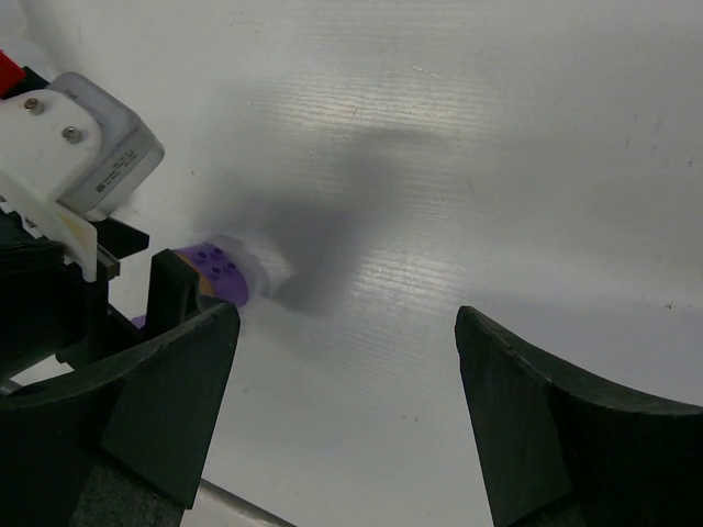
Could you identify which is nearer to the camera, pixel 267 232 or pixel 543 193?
pixel 543 193

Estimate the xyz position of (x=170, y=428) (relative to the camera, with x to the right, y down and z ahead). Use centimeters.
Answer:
(-4.4, 3.9, 10.0)

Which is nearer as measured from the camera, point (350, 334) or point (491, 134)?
point (491, 134)

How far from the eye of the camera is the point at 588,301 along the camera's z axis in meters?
0.230

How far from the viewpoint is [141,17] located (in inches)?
12.68

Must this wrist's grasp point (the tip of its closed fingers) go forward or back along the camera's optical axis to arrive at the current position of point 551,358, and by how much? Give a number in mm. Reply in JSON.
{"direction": "back", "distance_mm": 53}

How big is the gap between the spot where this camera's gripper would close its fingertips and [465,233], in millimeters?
126

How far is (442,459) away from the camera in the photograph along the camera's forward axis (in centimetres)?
28.7

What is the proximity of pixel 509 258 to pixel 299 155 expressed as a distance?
149mm

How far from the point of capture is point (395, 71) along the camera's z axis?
249mm

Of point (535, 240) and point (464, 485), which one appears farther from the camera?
point (464, 485)

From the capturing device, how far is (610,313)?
0.743 ft

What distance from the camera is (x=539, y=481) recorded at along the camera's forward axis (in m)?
0.079

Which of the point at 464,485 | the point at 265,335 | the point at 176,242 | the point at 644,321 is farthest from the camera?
the point at 176,242

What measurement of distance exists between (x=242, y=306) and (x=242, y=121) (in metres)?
0.138

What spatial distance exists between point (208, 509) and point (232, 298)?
0.226 meters

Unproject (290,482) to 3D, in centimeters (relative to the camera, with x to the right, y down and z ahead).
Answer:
(-5.7, 18.1, 35.1)

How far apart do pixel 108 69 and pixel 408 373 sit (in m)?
0.336

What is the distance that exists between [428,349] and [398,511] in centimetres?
13.1

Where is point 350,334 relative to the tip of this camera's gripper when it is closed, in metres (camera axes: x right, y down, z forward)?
(-0.001, 0.032, 0.148)

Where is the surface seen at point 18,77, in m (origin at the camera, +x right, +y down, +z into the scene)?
(-0.122, -0.065, 0.152)

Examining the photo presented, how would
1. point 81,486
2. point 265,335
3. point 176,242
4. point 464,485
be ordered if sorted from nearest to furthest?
point 81,486, point 464,485, point 265,335, point 176,242

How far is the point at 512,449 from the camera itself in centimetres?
9.3

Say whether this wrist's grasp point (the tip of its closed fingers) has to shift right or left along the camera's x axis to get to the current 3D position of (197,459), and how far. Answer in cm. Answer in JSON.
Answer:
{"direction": "left", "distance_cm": 3.9}

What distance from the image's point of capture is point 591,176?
218mm

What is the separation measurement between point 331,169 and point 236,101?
0.088m

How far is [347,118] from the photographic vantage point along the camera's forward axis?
268 millimetres
